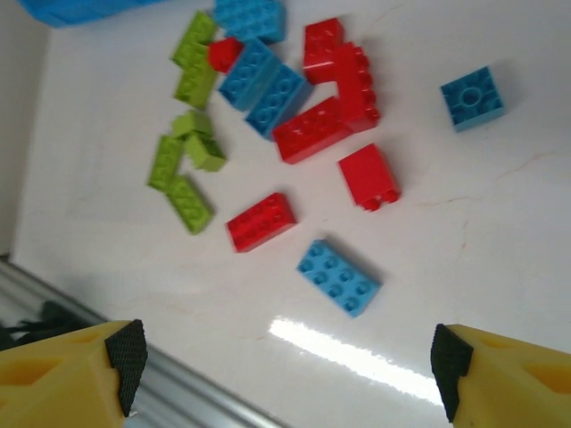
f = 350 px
> In standard pixel coordinates, does the light-blue lego located at x=475, y=102 have a larger x-coordinate than the red lego located at x=371, y=183?
yes
> From the camera's view, would pushing the blue brick located at x=335, y=276 on its left side make it slide toward the light-blue lego located at x=475, y=102?
yes
> If the gripper shifted slightly right, as seen from its camera, would its distance to the red lego located at x=371, y=183 become smaller or larger?
smaller
